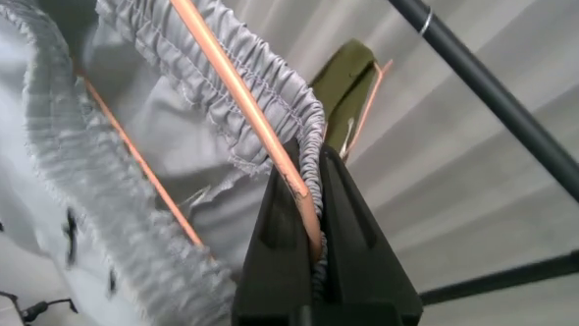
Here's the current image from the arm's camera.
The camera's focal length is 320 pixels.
Q: Range to point (405, 166)?
A) 67.0 cm
B) 110.3 cm
A: B
Q: Need the closer of point (489, 175) and point (402, 207) to the camera.
A) point (402, 207)
B) point (489, 175)
A: B
Q: depth from camera for point (392, 119)
A) 52.7 cm
B) 110.2 cm
C) 25.2 cm
D) 12.1 cm
A: B
Q: Give the depth of point (439, 177) relative to the camera.
A) 102.2 cm
B) 14.5 cm
C) 27.8 cm
D) 53.3 cm
A: A
Q: Estimate the distance from the camera to point (402, 121).
A) 198.7 cm
B) 369.8 cm
C) 688.0 cm
D) 106.8 cm
A: D
Q: how far away is point (402, 121) from point (489, 175)
A) 14.9 cm
B) 3.7 cm
C) 7.4 cm
D) 29.9 cm
A: D
